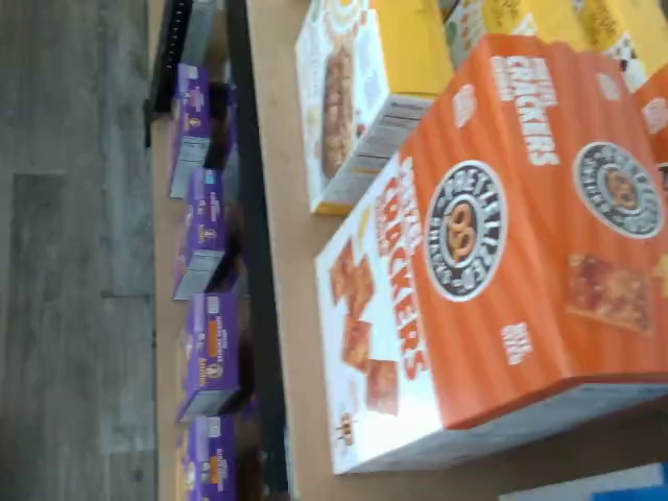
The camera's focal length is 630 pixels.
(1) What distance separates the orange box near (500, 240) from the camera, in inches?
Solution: 9.0in from the camera.
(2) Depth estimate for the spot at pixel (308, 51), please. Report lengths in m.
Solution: Looks like 0.468m.
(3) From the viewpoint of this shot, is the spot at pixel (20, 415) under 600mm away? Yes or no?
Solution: No
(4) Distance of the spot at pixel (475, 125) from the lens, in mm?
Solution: About 251mm from the camera.
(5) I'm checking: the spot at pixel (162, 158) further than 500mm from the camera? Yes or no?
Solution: Yes
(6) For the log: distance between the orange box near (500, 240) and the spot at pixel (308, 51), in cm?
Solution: The distance is about 29.3cm.
